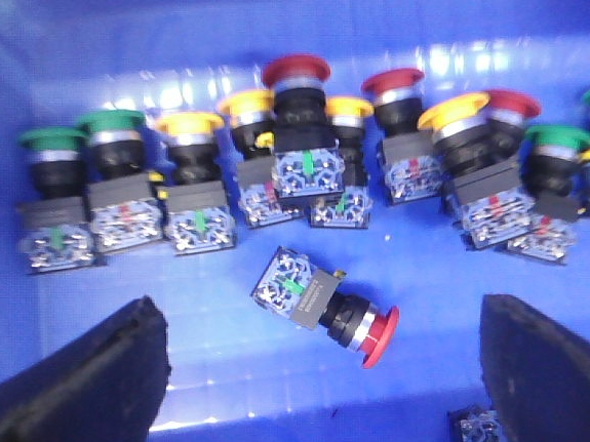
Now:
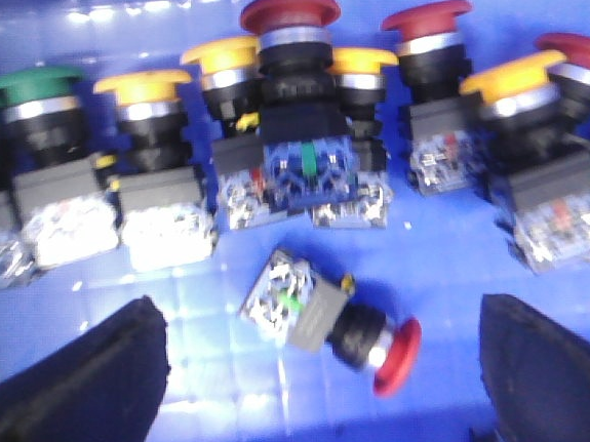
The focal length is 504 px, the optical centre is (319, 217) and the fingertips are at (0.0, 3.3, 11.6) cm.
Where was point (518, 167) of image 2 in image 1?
[461, 174]
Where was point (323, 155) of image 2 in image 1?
[318, 161]
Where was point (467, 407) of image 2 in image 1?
[443, 392]
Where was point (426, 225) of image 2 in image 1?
[401, 237]
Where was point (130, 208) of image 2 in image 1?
[173, 211]
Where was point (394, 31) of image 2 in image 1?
[370, 91]
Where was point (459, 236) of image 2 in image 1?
[427, 245]
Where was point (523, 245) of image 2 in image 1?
[470, 231]
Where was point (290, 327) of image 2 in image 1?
[292, 306]
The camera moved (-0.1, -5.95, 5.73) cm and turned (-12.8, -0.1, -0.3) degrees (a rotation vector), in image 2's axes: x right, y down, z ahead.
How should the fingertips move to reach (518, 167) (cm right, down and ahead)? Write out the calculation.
Same point in image 1: (461, 174)
Lens distortion: small
With the camera's turn undone = (461, 174) rotated by (12.8, 0.1, 0.3) degrees = (469, 57)
Shift in y = 57 - 167 = -110 px
Pixels from centre = 57 - 217 = -160 px
Depth = (focal length · move down - pixels from centre · move ahead) / shift = (504 · (-5.95) - (-160) · 5.73) / (-110) = (-2998.8 - (-916.8)) / (-110) = -2082 / (-110) = 18.9 cm
Right of the camera = (x - centre x) · depth / focal length = (518 - 319) · 18.9 / 504 = 7.5 cm
Down from the camera = (y - centre y) · depth / focal length = (167 - 217) · 18.9 / 504 = -1.9 cm
From the fingertips = (right, down, depth) - fingertips = (7.5, -1.9, 18.9) - (0.0, 3.3, 11.6) = (7.5, -5.2, 7.3) cm
Between the fingers? no
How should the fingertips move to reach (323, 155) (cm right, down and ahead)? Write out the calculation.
Same point in image 1: (318, 161)
Lens distortion: small
With the camera's turn undone = (318, 161) rotated by (12.8, 0.1, 0.3) degrees = (319, 42)
Shift in y = 42 - 155 = -113 px
Pixels from centre = 42 - 217 = -175 px
Depth = (focal length · move down - pixels from centre · move ahead) / shift = (504 · (-5.95) - (-175) · 5.73) / (-113) = (-2998.8 - (-1002.75)) / (-113) = -1996.05 / (-113) = 17.7 cm
Right of the camera = (x - centre x) · depth / focal length = (323 - 319) · 17.7 / 504 = 0.1 cm
Down from the camera = (y - centre y) · depth / focal length = (155 - 217) · 17.7 / 504 = -2.2 cm
From the fingertips = (right, down, depth) - fingertips = (0.1, -2.2, 17.7) - (0.0, 3.3, 11.6) = (0.1, -5.5, 6.1) cm
Between the fingers? no
